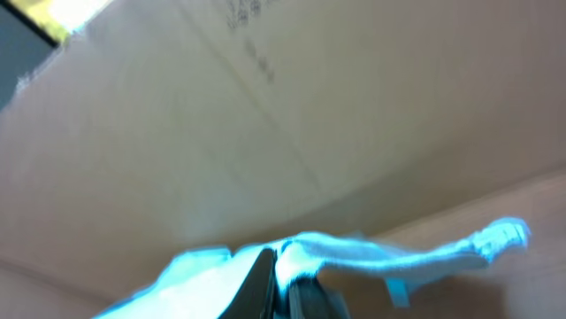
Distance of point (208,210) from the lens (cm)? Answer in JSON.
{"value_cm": 66.5}

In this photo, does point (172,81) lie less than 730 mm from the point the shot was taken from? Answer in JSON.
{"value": true}

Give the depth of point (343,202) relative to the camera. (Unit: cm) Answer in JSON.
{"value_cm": 63.5}

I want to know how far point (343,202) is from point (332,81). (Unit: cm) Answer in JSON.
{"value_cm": 28.2}

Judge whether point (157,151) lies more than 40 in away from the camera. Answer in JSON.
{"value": false}

